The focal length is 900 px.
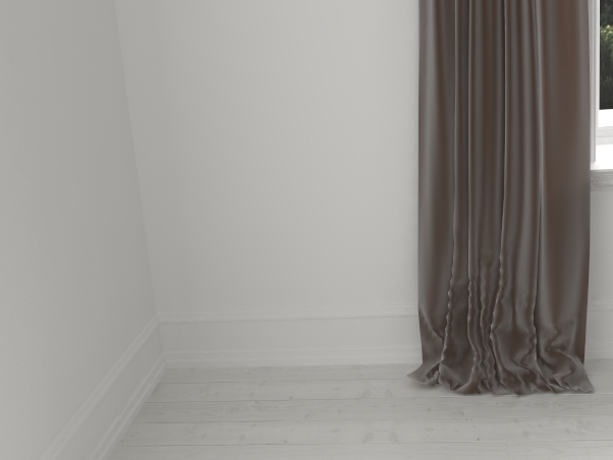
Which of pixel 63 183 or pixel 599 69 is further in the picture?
pixel 599 69

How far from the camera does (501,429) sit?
2.65 metres

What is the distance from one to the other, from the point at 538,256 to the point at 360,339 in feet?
2.26

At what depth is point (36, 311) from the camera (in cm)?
232

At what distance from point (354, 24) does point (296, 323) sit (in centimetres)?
105

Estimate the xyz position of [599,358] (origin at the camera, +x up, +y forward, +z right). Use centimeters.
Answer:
(-44, 306, 100)

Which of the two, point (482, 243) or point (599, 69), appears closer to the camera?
point (482, 243)

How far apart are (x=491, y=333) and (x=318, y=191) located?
741 millimetres

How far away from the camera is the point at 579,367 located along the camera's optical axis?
288 cm

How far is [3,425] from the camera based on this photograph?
2.13 meters

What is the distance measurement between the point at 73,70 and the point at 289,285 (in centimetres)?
105

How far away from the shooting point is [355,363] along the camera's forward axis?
3183 millimetres

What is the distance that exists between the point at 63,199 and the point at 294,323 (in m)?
1.01

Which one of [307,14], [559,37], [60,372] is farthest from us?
[307,14]

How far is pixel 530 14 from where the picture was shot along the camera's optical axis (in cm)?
265

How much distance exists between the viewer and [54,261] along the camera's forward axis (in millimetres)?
2435

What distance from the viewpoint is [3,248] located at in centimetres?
216

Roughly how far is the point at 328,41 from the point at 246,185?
0.56m

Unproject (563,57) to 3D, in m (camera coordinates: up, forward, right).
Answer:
(0.52, 2.70, 0.77)

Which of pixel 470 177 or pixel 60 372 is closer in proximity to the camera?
pixel 60 372

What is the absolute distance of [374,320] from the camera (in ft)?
10.3

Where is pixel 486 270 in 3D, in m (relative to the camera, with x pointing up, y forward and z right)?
(-0.13, 2.93, 0.59)

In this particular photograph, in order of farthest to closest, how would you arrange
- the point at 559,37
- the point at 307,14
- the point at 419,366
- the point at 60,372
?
1. the point at 419,366
2. the point at 307,14
3. the point at 559,37
4. the point at 60,372
